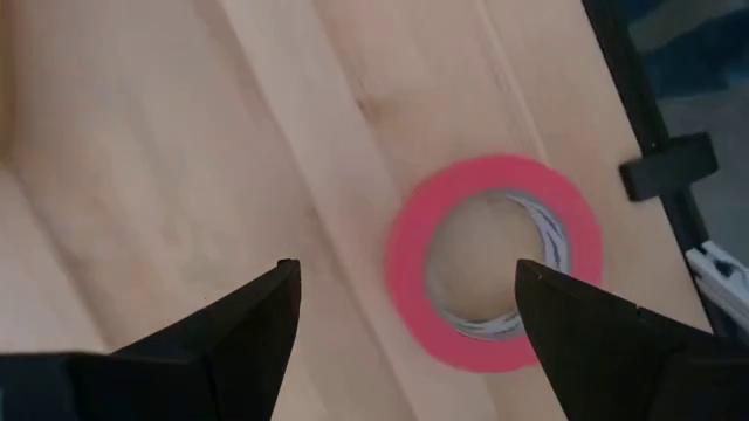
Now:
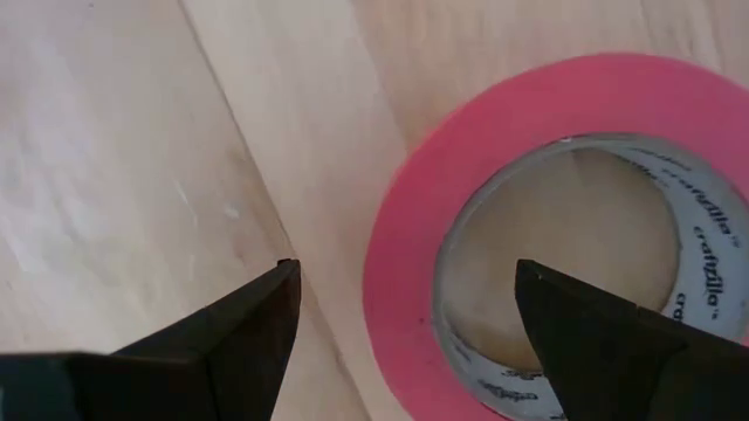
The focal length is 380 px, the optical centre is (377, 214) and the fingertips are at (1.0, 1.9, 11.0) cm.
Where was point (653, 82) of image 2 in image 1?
[517, 171]
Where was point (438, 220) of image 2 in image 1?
[426, 237]
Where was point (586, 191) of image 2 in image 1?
[496, 219]
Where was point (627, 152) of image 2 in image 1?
[513, 199]
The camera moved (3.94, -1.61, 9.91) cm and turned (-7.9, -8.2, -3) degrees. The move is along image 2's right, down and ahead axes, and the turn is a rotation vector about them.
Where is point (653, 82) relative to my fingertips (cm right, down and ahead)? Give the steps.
Match in image 1: (517, 171)
Lens distortion: small
Without the rotation = (517, 171) rotated by (7.9, 8.2, 3) degrees = (591, 122)
Shift in x = 591 − 653 = -62 px
Pixels from centre = 591 − 377 = 214 px
Depth = (focal length × move right − pixels from centre × move ahead) / shift = (380 × 3.94 − 214 × 9.91) / (-62) = (1497.2 − 2120.74) / (-62) = -623.54 / (-62) = 10.1 cm
Right of the camera = (x − centre x) × depth / focal length = (653 − 377) × 10.1 / 380 = 7.3 cm
Down from the camera = (y − centre y) × depth / focal length = (82 − 214) × 10.1 / 380 = -3.5 cm
Offset = (right, down, depth) − fingertips = (7.3, -3.5, 10.1) − (1.0, 1.9, 11.0) = (6.3, -5.4, -0.9) cm
Between the fingers? no
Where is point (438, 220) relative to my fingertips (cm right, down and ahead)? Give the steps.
Match in image 1: (426, 237)
Lens distortion: small
Without the rotation = (426, 237) rotated by (7.9, 8.2, 3) degrees = (483, 188)
Shift in x = 483 − 438 = 45 px
Pixels from centre = 483 − 377 = 106 px
Depth = (focal length × move right − pixels from centre × move ahead) / shift = (380 × 3.94 − 106 × 9.91) / 45 = (1497.2 − 1050.46) / 45 = 446.74 / 45 = 9.9 cm
Right of the camera = (x − centre x) × depth / focal length = (438 − 377) × 9.9 / 380 = 1.6 cm
Down from the camera = (y − centre y) × depth / focal length = (220 − 214) × 9.9 / 380 = 0.2 cm
Offset = (right, down, depth) − fingertips = (1.6, 0.2, 9.9) − (1.0, 1.9, 11.0) = (0.6, -1.7, -1.1) cm
Between the fingers? no
